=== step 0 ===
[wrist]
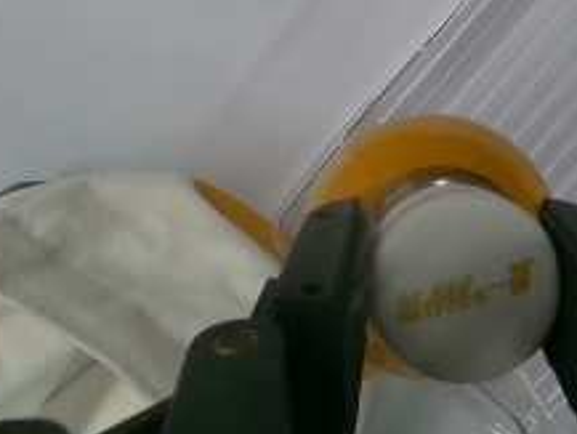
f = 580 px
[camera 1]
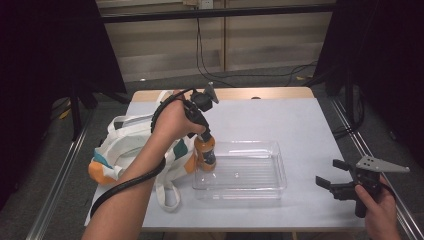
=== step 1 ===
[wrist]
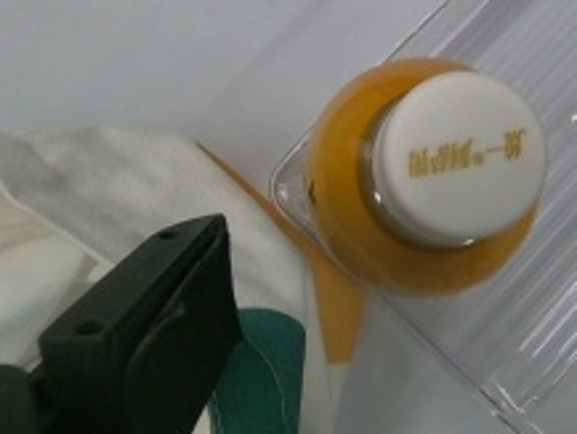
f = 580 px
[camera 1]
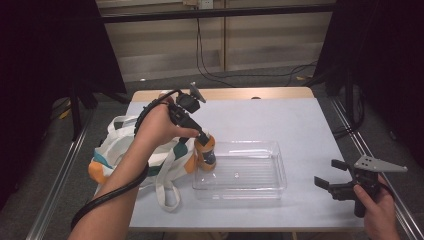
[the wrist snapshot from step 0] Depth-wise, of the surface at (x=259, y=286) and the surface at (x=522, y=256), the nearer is the surface at (x=522, y=256).
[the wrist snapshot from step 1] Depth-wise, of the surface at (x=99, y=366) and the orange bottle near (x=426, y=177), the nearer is the surface at (x=99, y=366).
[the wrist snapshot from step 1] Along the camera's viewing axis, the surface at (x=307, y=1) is 27 cm out.
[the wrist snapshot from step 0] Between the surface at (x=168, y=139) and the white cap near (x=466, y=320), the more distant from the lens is the surface at (x=168, y=139).
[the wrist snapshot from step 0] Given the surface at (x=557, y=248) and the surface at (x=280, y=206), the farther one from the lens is the surface at (x=280, y=206).
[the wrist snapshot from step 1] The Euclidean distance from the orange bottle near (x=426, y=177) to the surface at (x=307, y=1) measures 20 cm.
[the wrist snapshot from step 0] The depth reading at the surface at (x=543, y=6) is 23 cm.
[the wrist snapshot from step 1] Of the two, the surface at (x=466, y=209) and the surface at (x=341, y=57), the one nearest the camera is the surface at (x=466, y=209).
